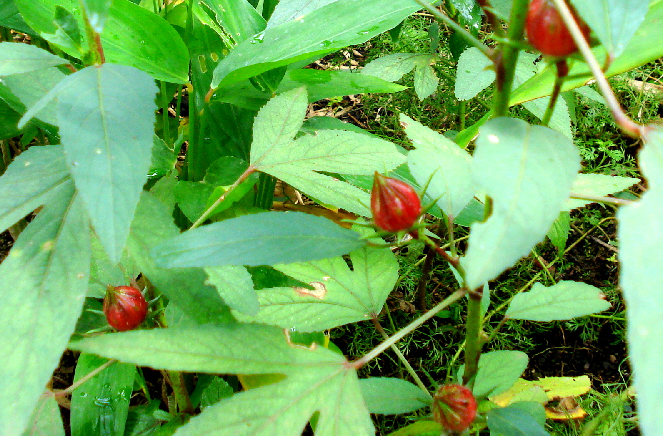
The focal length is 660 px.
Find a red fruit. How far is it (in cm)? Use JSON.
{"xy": [394, 204], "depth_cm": 31.7}
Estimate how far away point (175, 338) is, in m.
0.32
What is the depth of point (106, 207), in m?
0.30
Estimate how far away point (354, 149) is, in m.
0.44
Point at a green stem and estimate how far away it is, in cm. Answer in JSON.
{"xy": [409, 329], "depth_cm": 36.1}
